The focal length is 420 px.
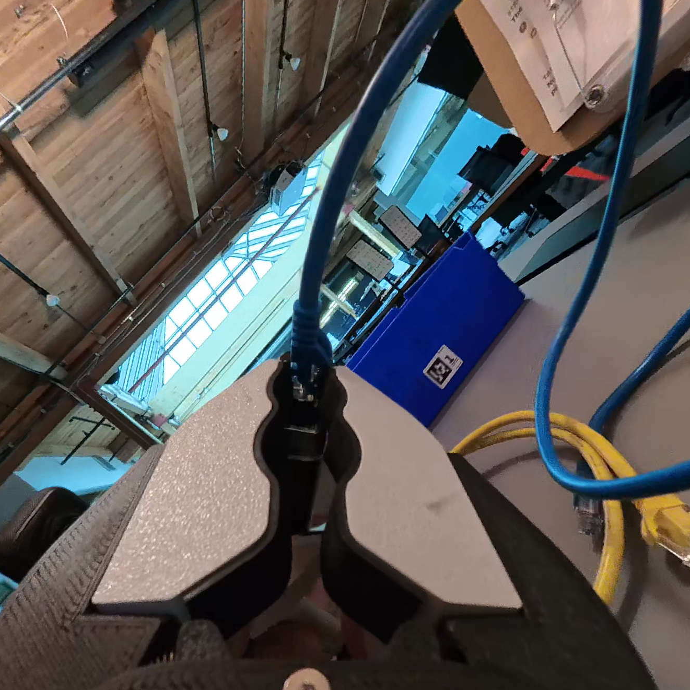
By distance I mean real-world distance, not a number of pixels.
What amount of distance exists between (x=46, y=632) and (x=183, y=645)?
0.020 meters

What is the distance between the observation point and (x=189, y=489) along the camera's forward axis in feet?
0.255

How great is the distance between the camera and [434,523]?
0.074 metres

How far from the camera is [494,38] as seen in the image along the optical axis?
415 mm

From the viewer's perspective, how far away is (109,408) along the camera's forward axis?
4694mm

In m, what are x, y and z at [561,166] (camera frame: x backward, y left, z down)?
(-1.927, -0.865, -0.688)

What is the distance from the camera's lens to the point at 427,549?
0.069 metres

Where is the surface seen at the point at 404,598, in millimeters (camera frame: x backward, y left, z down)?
(-62, -9, 40)

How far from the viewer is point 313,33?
5520 millimetres

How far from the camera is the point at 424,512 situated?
77 mm

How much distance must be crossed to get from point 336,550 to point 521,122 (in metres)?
0.432

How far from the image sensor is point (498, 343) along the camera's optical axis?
0.476 m

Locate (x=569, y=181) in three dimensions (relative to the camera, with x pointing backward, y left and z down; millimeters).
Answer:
(-2653, -1239, -869)

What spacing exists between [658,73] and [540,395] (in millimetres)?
236

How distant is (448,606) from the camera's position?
60 millimetres
